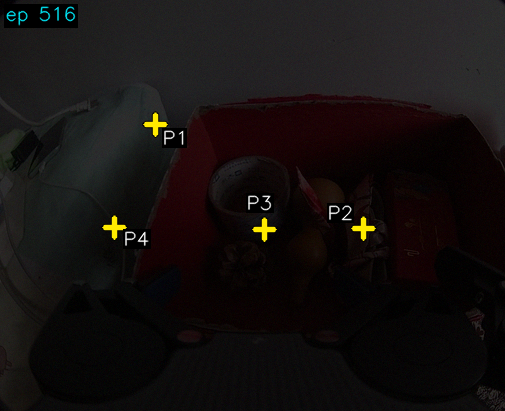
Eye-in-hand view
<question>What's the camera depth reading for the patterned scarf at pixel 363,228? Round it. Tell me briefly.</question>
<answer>20 cm from the camera.</answer>
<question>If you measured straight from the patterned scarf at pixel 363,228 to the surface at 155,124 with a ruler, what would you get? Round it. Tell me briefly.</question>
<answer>33 cm or so.</answer>
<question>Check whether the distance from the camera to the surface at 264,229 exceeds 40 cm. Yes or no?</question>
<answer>no</answer>
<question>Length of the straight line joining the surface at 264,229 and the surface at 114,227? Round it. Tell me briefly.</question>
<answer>About 20 cm.</answer>
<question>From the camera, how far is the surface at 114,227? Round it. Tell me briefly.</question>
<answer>Roughly 27 cm.</answer>
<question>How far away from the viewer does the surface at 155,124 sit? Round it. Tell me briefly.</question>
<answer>The camera is 32 cm from the surface at 155,124.</answer>
